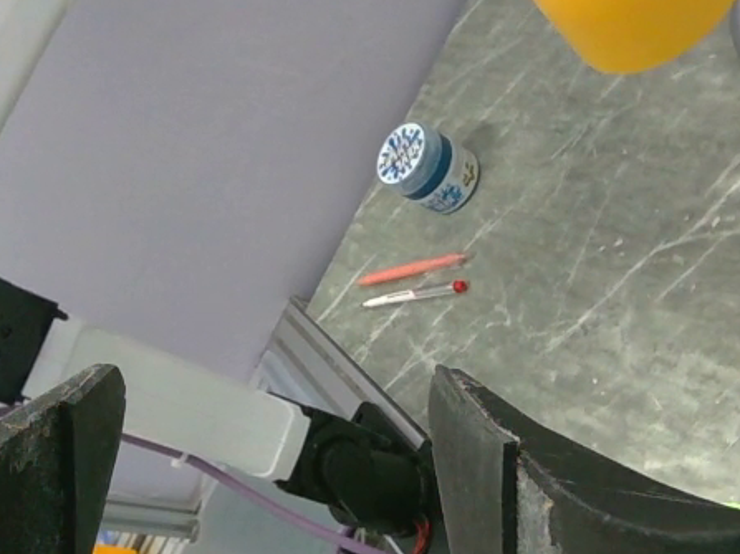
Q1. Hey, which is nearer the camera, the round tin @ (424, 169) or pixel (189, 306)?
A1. The round tin @ (424, 169)

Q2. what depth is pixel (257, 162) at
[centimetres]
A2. 73.4 centimetres

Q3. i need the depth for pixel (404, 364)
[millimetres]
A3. 662 millimetres

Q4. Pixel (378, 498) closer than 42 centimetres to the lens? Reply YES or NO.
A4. NO

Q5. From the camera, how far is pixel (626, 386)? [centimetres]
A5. 49.7 centimetres

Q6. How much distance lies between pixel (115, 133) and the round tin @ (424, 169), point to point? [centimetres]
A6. 28.7 centimetres

